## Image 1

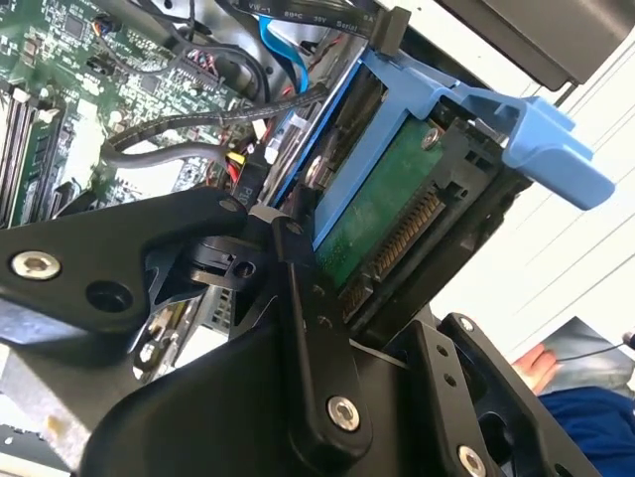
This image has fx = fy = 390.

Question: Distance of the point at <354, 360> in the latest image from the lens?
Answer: 77 mm

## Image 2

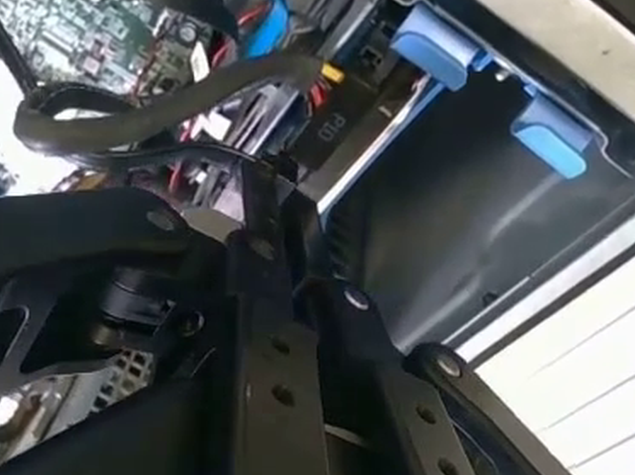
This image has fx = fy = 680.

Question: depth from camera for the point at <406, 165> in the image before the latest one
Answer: 107 mm

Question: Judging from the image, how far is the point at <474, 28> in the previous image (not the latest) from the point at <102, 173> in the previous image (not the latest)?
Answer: 305 mm

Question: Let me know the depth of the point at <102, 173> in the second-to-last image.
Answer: 329 mm

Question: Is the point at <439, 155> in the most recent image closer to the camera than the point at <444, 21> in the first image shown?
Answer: no

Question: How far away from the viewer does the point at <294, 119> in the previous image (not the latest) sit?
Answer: 225 mm

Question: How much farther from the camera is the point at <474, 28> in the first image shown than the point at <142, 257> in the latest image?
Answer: 30 mm

